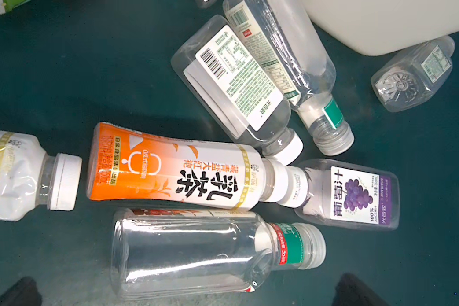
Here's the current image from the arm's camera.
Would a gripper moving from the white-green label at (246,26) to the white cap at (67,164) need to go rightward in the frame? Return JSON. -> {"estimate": "no"}
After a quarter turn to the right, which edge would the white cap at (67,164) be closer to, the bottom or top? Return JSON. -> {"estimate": "top"}
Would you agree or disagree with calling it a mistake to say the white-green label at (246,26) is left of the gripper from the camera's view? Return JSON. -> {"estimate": "agree"}
